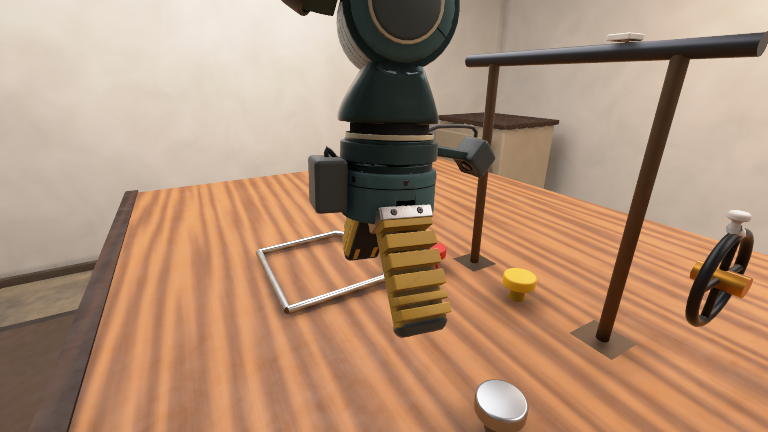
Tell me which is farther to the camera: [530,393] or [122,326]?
[122,326]

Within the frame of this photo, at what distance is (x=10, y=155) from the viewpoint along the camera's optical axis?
2.075 metres

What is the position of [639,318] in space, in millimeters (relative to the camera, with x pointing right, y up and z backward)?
(453, -182, -624)

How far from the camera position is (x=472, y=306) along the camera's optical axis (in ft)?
2.161

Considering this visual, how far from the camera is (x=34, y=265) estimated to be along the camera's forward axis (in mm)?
2294

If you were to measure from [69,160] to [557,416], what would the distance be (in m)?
2.885

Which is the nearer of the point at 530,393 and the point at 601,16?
the point at 530,393

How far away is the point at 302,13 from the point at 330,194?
0.391ft

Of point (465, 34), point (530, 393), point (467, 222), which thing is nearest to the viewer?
point (530, 393)

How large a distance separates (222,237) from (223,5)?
2125mm

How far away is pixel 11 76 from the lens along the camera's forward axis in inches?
77.79

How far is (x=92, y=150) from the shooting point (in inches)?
88.73

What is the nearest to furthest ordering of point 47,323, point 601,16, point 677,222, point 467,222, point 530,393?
point 530,393
point 467,222
point 47,323
point 677,222
point 601,16

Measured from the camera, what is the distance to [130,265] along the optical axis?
80.7 cm

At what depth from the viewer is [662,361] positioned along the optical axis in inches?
20.86

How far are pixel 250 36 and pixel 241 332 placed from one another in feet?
8.172

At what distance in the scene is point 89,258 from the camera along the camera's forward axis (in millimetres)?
2431

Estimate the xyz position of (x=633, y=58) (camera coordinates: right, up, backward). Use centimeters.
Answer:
(32.6, 20.6, -46.0)

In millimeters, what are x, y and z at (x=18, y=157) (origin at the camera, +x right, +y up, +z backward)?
(-2176, 348, -2095)

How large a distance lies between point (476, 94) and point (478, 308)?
3398 millimetres

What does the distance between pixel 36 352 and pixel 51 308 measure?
465 millimetres

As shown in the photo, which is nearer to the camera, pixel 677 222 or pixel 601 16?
pixel 677 222

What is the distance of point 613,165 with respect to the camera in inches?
112.01
